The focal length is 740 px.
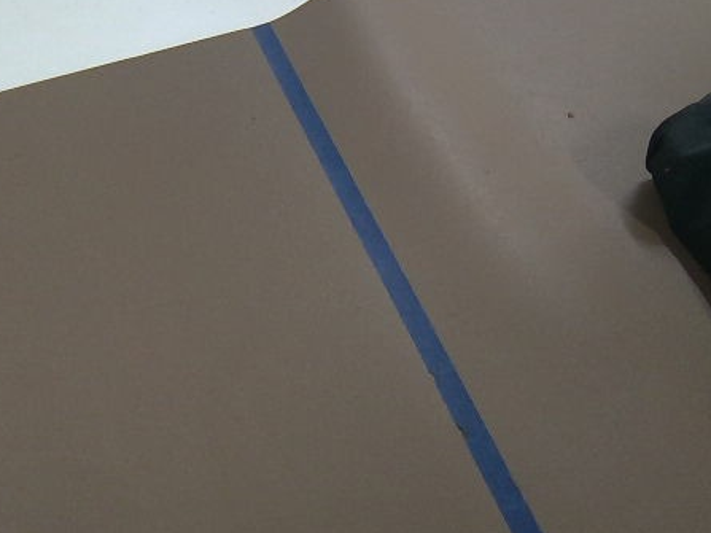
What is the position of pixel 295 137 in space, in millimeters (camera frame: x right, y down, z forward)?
(-28, -61, 351)

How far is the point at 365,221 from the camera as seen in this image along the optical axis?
32.7 centimetres

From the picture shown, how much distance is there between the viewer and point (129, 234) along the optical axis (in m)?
0.323

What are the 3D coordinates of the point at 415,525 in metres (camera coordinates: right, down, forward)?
(0.021, 0.091, 0.260)

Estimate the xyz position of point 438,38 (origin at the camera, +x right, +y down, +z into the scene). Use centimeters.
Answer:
(4.4, -12.0, 38.6)

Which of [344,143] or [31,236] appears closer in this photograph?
[31,236]

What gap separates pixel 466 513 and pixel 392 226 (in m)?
0.125

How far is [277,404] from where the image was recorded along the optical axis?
0.931 ft

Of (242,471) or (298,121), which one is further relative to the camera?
(298,121)

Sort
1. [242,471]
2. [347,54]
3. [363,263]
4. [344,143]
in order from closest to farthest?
[242,471], [363,263], [344,143], [347,54]

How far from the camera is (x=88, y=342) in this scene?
0.974 feet

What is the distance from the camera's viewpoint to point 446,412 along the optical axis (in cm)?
28.1

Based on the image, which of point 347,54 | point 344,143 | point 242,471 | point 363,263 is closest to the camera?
point 242,471

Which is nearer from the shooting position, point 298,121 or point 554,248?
point 554,248

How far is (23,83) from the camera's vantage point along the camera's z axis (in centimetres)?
50.6

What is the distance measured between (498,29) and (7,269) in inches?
10.44

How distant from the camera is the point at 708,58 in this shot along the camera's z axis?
383mm

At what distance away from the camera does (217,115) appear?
358 mm

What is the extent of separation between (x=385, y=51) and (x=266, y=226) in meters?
0.121

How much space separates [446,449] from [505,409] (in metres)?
0.028

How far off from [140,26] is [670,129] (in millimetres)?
377

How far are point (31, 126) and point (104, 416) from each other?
151 millimetres

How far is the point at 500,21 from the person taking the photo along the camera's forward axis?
394 mm
